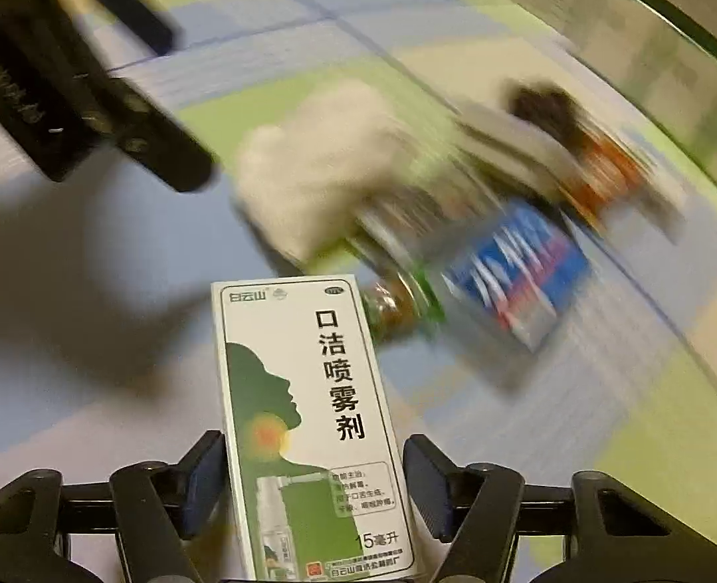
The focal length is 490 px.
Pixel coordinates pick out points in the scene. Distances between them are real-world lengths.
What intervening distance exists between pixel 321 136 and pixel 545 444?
0.163m

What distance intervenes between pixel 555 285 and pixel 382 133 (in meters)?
0.100

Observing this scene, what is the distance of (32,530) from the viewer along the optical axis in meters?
0.058

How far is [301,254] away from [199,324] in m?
0.052

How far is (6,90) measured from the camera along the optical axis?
3.51 inches

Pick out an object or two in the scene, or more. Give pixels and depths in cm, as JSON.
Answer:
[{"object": "green-and-white cardboard spray box", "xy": [309, 429], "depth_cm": 13.2}]

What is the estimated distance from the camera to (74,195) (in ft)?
0.713

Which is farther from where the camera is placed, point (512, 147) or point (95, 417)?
point (512, 147)

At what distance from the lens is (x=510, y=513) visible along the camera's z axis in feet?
0.250

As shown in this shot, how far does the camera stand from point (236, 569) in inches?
5.67

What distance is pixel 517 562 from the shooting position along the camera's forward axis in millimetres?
166

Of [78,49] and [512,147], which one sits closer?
[78,49]

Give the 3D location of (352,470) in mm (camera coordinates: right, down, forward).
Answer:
(-1, 48, 127)

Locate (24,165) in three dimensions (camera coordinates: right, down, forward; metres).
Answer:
(-0.180, -0.072, 0.222)

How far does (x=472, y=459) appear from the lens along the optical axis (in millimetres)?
187

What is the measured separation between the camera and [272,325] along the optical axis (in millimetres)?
151

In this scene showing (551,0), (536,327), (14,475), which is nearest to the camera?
(14,475)

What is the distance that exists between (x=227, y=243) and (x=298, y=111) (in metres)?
0.070
